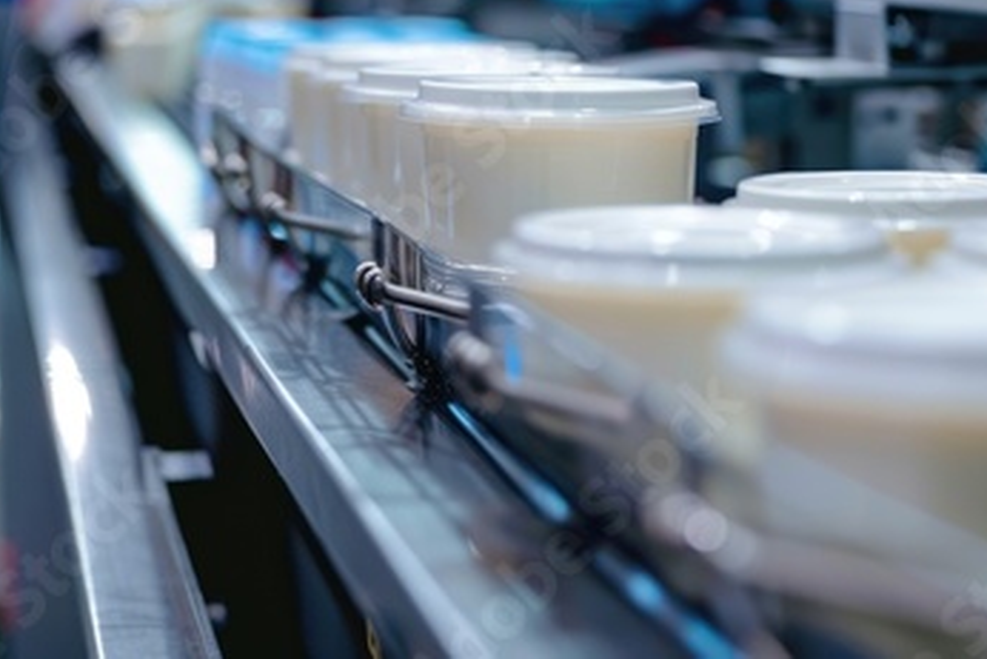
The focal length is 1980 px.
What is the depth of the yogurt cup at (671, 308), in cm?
91.7
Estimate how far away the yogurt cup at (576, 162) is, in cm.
127.8
